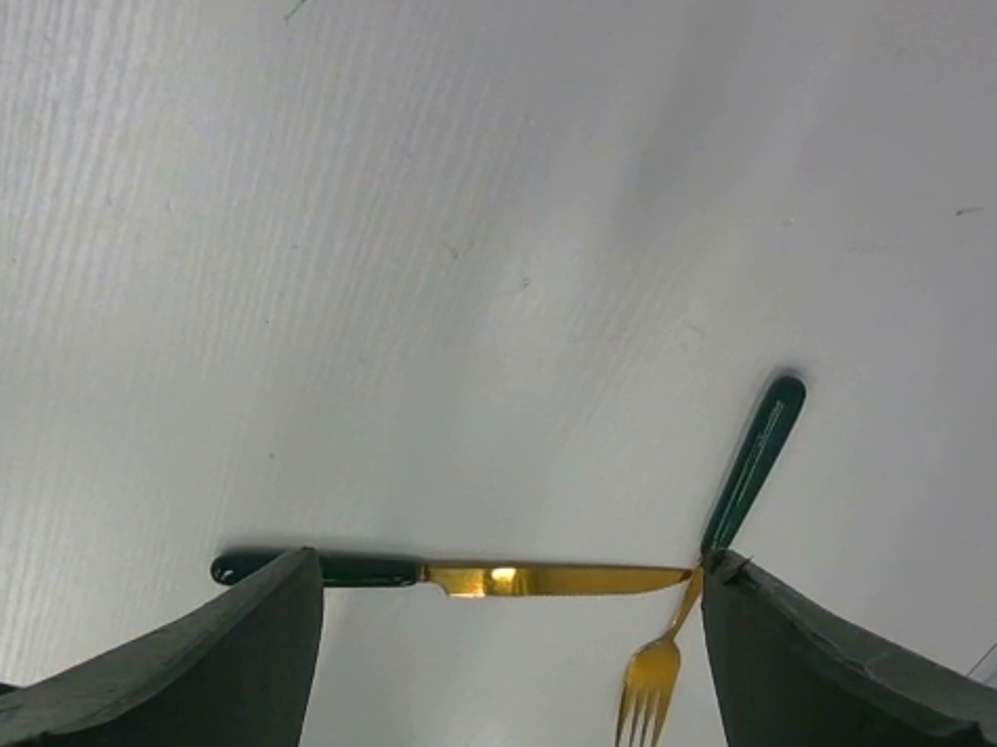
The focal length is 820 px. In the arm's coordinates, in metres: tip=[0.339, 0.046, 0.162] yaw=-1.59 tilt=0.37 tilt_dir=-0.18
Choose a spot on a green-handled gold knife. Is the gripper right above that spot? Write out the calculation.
Green-handled gold knife: pixel (345, 569)
Spot straight below the gripper: (483, 296)
Gap right in the picture ≈ -0.058 m
Gap up in the picture ≈ -0.112 m
Picture right, in the arm's axes = (cos(yaw), sin(yaw)) = (cos(-1.59), sin(-1.59)) = (-0.019, -1.000)
Picture up, in the arm's axes = (-sin(yaw), cos(yaw)) = (1.000, -0.019)
Move = gap right × picture right + gap up × picture up = -0.058 × (-0.019, -1.000) + (-0.112) × (1.000, -0.019) = (-0.111, 0.060) m
Target = tip + move = (0.339, 0.046) + (-0.111, 0.060) = (0.228, 0.106) m
Length of the move = √((-0.111)² + 0.060²) = 0.126 m
Lined up (within 0.02 m)? 0.126 ≥ 0.02, so no
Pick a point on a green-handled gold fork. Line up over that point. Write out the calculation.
Green-handled gold fork: pixel (653, 670)
Spot straight below the gripper: (483, 296)
Gap right in the picture ≈ 0.074 m
Gap up in the picture ≈ -0.177 m
Picture right, in the arm's axes = (cos(yaw), sin(yaw)) = (cos(-1.59), sin(-1.59)) = (-0.019, -1.000)
Picture up, in the arm's axes = (-sin(yaw), cos(yaw)) = (1.000, -0.019)
Move = gap right × picture right + gap up × picture up = 0.074 × (-0.019, -1.000) + (-0.177) × (1.000, -0.019) = (-0.178, -0.071) m
Target = tip + move = (0.339, 0.046) + (-0.178, -0.071) = (0.161, -0.025) m
Length of the move = √((-0.178)² + (-0.071)²) = 0.192 m
Lined up to begin with (within 0.02 m)? 0.192 ≥ 0.02, so no
